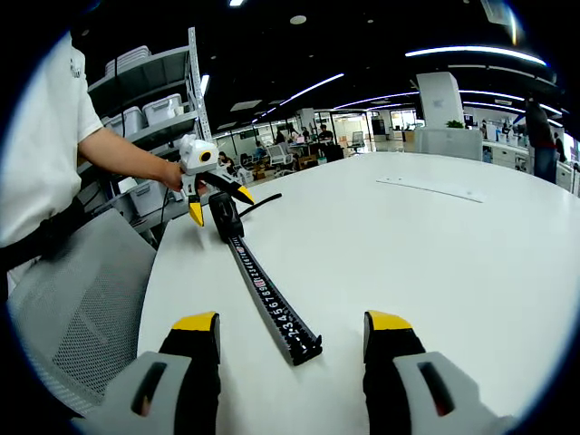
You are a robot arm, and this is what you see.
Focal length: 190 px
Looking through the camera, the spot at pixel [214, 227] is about 42.7 cm away.
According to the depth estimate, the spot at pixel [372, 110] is 506.0 cm from the camera.
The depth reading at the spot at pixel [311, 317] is 15.6 cm.
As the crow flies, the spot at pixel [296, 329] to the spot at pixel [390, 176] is 51.8 cm.
